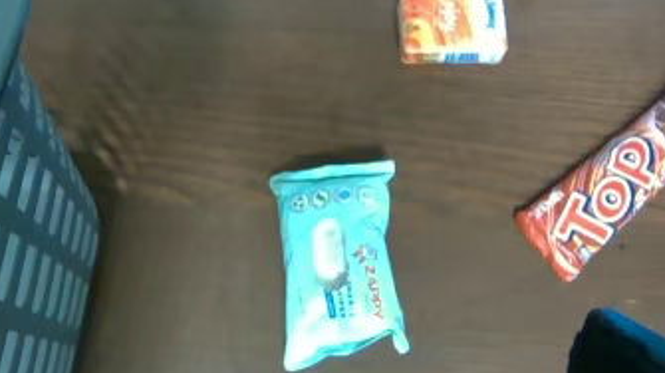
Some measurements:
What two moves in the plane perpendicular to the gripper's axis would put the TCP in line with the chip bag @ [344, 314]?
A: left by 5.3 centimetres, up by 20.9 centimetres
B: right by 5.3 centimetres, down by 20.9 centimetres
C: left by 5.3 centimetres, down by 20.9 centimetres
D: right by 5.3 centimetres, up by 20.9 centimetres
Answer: B
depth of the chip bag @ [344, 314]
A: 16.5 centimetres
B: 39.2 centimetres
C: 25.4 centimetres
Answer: B
